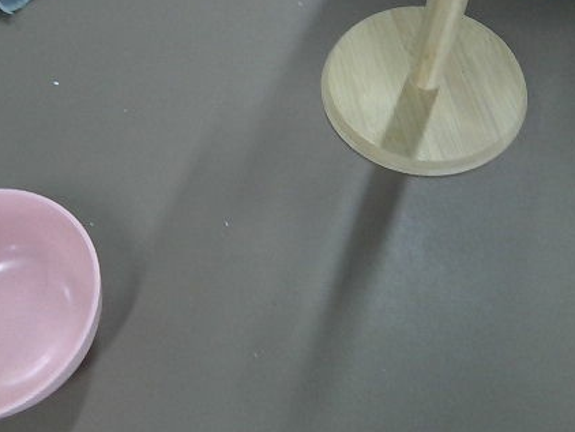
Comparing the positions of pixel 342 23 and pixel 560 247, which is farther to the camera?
pixel 342 23

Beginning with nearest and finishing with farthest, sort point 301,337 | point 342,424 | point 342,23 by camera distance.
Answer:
point 342,424 → point 301,337 → point 342,23

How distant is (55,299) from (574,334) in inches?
12.80

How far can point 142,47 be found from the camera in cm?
50.1

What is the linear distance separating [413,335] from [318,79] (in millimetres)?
210

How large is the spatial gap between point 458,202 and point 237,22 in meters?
0.229

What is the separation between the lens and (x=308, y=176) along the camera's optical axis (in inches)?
17.47

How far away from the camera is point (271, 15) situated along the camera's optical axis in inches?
20.28

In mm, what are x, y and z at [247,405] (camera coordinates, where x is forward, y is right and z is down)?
(369, -24, 112)

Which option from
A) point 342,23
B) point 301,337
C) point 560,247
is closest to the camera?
point 301,337

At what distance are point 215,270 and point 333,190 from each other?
9.9 cm

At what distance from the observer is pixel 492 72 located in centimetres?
47.3

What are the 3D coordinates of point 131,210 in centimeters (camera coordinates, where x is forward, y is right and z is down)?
(43.2, -10.7, -0.4)

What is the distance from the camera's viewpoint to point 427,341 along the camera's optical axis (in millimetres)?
387

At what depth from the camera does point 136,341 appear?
15.31 inches

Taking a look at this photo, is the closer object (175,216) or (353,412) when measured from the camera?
(353,412)

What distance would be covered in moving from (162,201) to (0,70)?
0.181 meters

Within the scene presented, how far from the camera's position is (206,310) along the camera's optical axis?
15.66 inches

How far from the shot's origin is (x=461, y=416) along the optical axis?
1.199 feet

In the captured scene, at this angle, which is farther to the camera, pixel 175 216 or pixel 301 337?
pixel 175 216

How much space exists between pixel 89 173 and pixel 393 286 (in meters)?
0.226

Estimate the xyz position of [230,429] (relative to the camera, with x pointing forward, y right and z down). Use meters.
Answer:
(0.363, -0.033, 0.124)

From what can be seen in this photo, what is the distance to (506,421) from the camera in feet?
1.193
